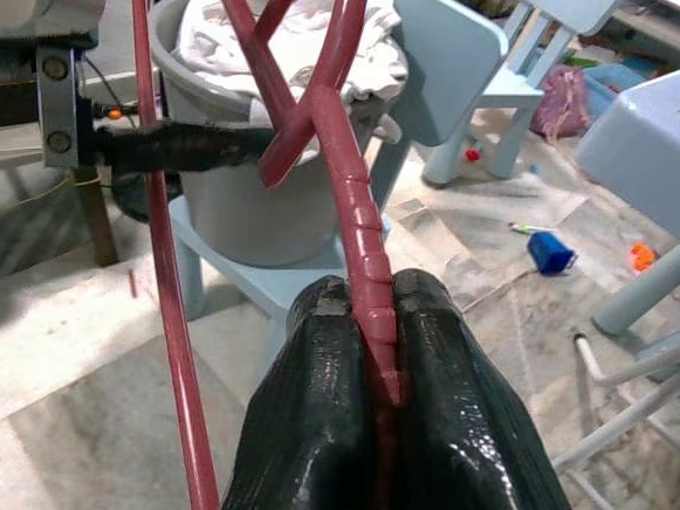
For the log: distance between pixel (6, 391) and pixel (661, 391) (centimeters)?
around 107.8 cm
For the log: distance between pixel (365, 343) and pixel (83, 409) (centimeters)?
around 92.6 cm
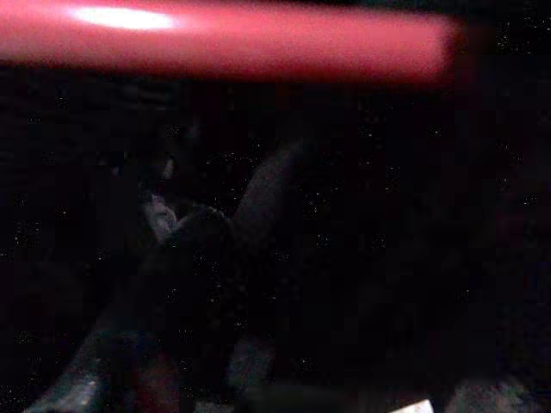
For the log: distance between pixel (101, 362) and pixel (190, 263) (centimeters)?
around 2.6 cm
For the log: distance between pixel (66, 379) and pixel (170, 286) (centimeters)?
around 2.1 cm
